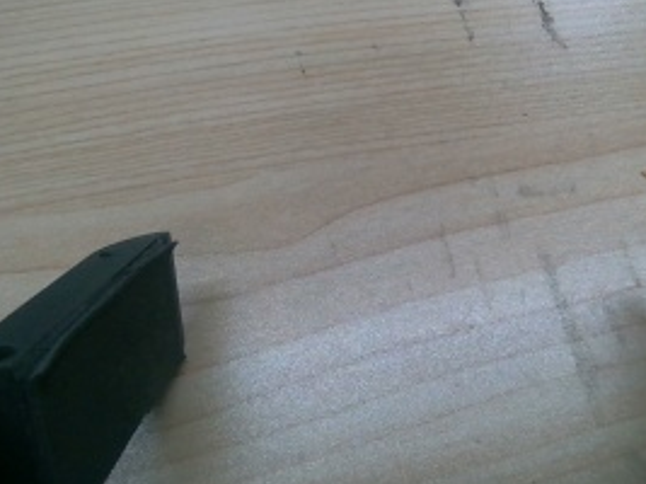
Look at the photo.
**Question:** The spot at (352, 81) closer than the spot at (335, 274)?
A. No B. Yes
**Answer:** A. No

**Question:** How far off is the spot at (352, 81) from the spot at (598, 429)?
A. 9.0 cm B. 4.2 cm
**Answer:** A. 9.0 cm

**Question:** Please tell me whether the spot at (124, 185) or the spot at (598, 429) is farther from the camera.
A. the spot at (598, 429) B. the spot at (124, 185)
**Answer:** B. the spot at (124, 185)

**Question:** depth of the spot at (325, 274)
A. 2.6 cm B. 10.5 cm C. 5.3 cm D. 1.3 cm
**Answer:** B. 10.5 cm

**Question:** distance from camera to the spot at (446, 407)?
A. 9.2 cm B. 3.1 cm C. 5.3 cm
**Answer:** A. 9.2 cm

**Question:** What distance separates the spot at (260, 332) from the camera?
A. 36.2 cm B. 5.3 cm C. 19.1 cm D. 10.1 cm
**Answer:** D. 10.1 cm

